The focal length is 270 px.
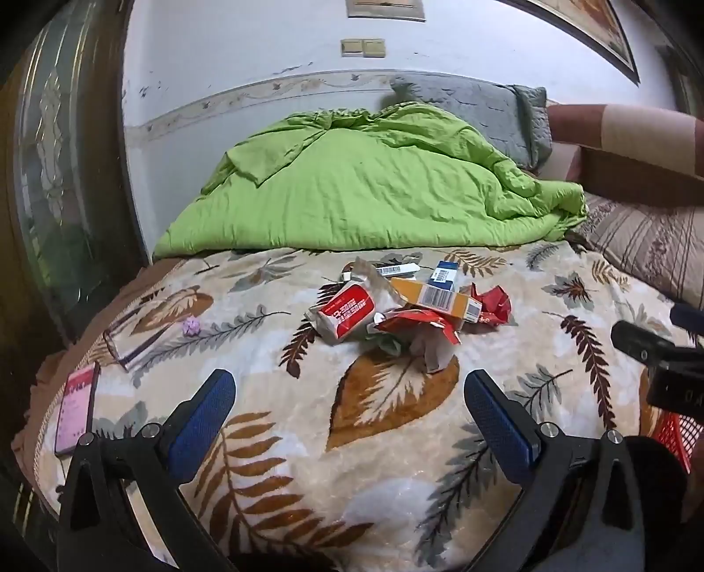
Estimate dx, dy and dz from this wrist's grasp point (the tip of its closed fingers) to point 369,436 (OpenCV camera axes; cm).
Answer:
(1.6, 8.3, 7.0)

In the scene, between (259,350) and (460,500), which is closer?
(460,500)

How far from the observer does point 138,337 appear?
12.90 inches

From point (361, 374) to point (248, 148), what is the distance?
2.418 ft

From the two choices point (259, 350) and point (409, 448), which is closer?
point (409, 448)

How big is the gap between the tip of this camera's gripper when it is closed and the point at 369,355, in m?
0.172

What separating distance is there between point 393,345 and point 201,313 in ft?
1.018

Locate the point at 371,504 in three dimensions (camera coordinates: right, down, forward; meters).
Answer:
(0.015, 0.152, 0.150)

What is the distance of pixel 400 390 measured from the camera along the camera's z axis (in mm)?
245

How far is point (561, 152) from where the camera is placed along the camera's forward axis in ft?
2.365

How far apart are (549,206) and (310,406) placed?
0.789 meters

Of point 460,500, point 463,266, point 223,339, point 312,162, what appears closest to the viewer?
point 460,500

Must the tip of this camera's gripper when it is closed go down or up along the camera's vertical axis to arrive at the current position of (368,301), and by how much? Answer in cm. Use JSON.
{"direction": "up", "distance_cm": 2.6}

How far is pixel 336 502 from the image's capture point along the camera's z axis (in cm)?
15.2

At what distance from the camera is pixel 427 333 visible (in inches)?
10.21

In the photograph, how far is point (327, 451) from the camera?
188 mm

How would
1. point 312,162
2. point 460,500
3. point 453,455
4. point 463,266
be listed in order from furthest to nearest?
point 312,162 → point 463,266 → point 453,455 → point 460,500

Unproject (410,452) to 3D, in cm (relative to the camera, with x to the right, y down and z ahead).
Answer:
(4.7, 12.6, 18.4)

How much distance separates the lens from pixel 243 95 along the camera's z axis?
2.532 feet

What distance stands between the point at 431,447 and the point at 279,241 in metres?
0.538

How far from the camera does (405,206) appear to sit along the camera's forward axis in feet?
2.159

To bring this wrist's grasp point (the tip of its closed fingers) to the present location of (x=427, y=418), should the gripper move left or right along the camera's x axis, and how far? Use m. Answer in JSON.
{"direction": "right", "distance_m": 0.066}

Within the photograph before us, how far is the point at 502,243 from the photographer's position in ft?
1.959

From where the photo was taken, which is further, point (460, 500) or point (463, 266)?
point (463, 266)

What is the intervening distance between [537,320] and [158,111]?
1409 millimetres

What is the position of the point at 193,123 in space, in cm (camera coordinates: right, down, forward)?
(-63.0, -67.9, 79.0)

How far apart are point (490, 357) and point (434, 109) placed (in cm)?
82.0
